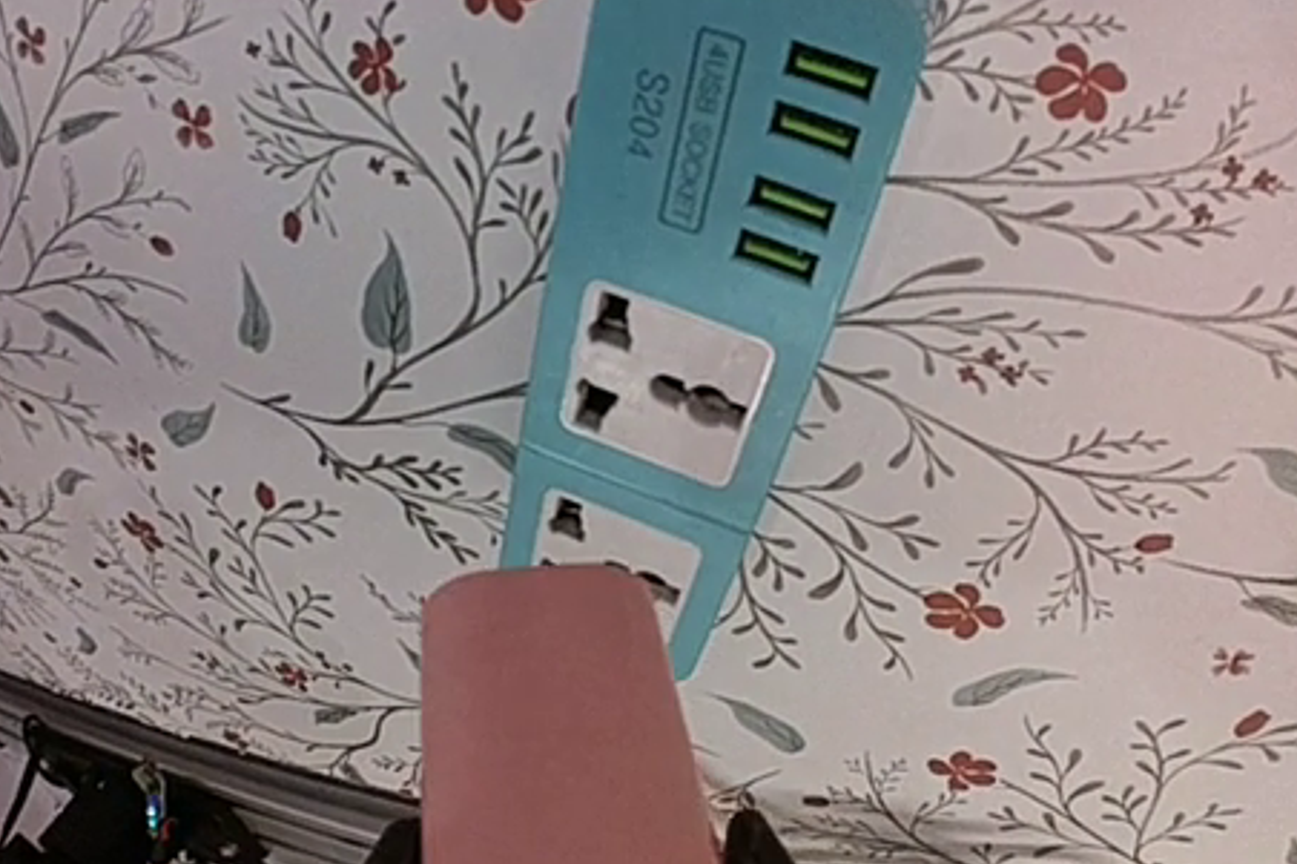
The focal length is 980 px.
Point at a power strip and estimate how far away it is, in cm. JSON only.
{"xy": [753, 50], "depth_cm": 13.3}
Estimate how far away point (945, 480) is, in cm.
19.3
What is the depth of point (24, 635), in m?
0.460
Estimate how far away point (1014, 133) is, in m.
0.152
